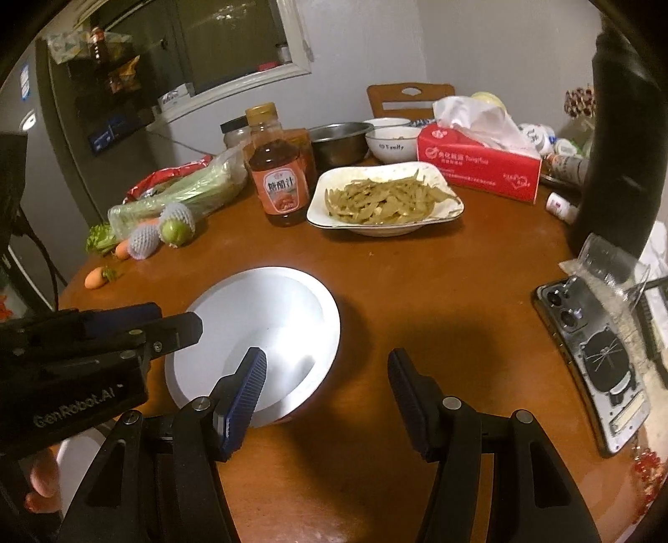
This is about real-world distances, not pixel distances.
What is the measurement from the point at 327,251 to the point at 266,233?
0.096 meters

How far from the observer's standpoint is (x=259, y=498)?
0.110m

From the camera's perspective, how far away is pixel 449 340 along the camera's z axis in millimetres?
165

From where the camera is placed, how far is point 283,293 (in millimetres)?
167

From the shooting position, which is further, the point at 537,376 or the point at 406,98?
the point at 406,98

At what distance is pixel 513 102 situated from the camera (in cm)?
51.9

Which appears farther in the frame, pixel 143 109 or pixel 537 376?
pixel 143 109

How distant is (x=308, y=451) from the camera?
0.130 meters

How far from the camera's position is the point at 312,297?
15.0cm

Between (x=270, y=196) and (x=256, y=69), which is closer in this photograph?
(x=270, y=196)

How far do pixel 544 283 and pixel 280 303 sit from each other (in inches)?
9.10

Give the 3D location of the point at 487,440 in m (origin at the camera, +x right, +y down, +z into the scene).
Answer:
(0.051, 0.049, 0.060)

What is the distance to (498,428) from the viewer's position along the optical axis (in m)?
0.062

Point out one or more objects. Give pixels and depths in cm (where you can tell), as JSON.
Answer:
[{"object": "steel bowl", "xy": [340, 140], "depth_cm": 38.1}, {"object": "phone", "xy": [601, 355]}]

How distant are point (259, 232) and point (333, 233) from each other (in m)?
0.100

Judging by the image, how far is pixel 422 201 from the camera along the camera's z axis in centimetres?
26.9

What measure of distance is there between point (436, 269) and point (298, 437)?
0.175 metres

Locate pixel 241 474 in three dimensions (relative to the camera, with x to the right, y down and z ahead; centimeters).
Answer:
(-5.5, 11.7, 12.2)
